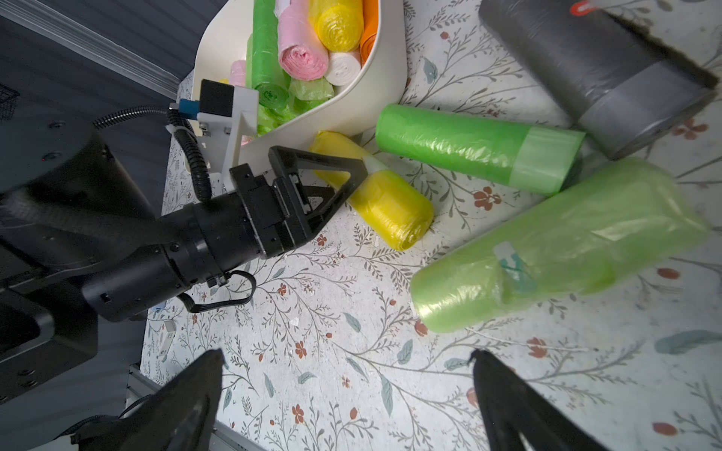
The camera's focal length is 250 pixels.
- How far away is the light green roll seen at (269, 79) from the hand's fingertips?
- approximately 0.29 m
